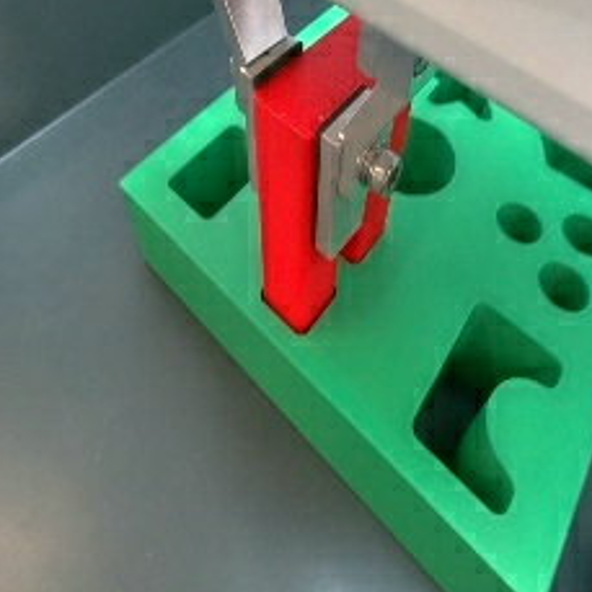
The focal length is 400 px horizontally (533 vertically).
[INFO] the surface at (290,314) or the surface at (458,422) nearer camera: surface at (290,314)
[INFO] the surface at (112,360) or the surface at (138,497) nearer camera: surface at (138,497)
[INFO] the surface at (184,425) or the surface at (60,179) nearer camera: surface at (184,425)
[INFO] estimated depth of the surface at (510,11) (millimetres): 63
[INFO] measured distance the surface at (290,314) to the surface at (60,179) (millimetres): 218
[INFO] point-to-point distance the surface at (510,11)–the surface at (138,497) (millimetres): 199
